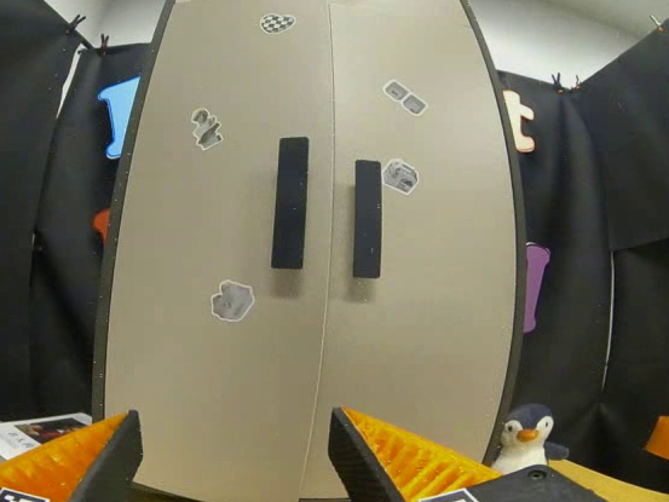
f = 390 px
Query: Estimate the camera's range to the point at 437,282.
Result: 40.7 centimetres
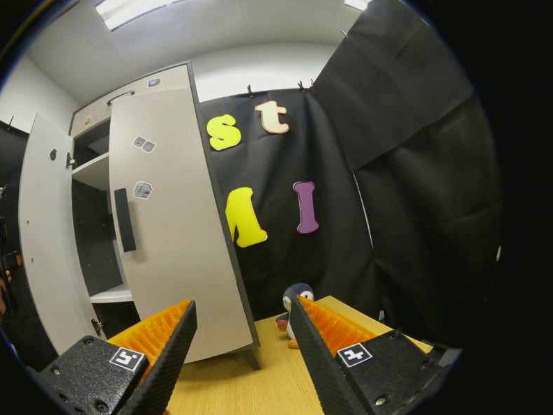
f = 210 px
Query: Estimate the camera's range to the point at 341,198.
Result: 109.7 centimetres
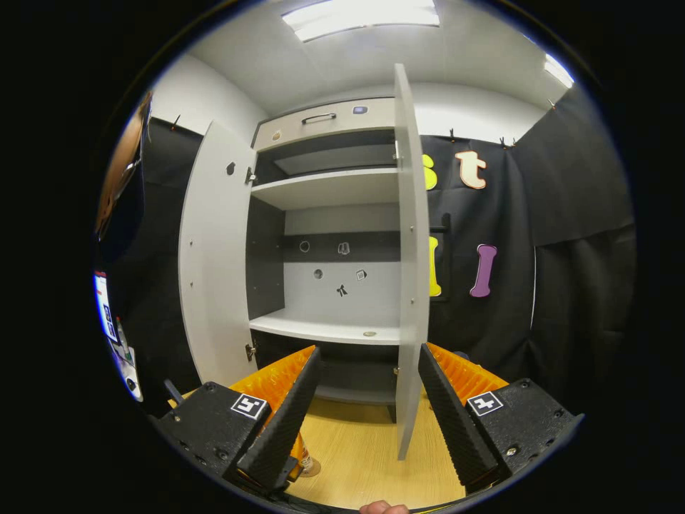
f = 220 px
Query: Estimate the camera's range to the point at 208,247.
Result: 44.9 centimetres
